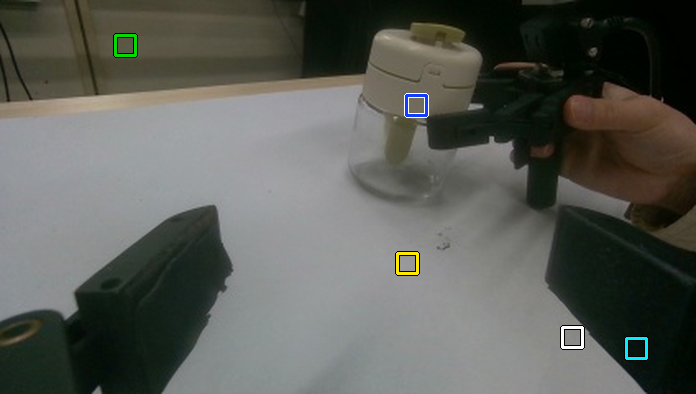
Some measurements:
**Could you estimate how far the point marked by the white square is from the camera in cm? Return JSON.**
{"result_cm": 19.7}

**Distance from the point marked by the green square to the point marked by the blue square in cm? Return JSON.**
{"result_cm": 136.7}

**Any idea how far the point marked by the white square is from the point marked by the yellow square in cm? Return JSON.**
{"result_cm": 9.9}

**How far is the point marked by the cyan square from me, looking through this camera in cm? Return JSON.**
{"result_cm": 6.8}

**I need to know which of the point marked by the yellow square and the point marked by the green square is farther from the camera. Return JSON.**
{"result": "point marked by the green square"}

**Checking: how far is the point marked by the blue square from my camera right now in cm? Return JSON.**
{"result_cm": 23.7}

